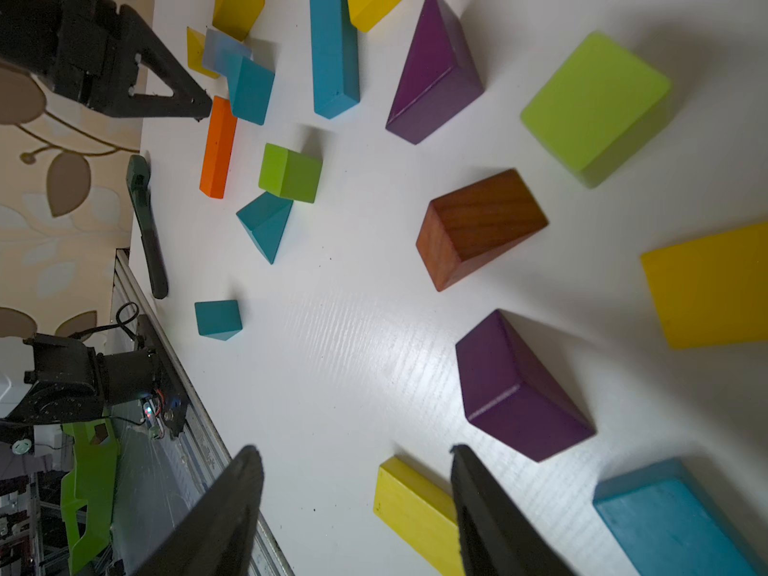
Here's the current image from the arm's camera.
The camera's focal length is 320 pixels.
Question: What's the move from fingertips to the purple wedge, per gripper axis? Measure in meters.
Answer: 0.061 right, then 0.004 up, then 0.026 forward

